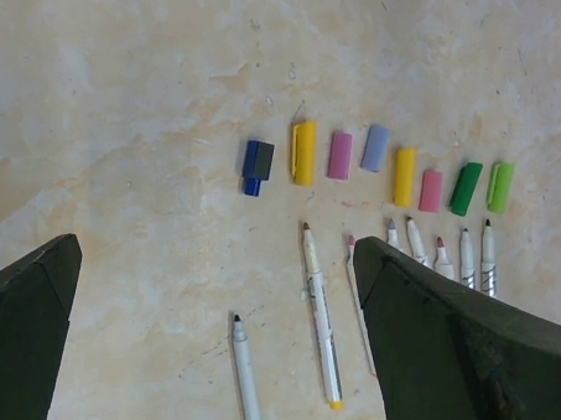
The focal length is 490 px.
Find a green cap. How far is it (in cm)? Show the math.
Location: (502, 174)
Edges: (493, 212), (505, 163)
Span in the image = √((505 - 493)² + (212 - 163)²) = 50 px
Real span ≈ 4.1 cm
Depth = focal length × real span / span in the image = 490 × 4.1 / 50 = 40.2 cm
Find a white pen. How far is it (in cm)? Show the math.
Location: (331, 379)
Edges: (306, 223), (336, 409)
Span in the image = √((336 - 306)² + (409 - 223)²) = 188 px
Real span ≈ 13.2 cm
Depth = focal length × real span / span in the image = 490 × 13.2 / 188 = 34.4 cm
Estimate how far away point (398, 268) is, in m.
0.11
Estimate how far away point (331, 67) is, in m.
0.32
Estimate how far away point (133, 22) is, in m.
0.27
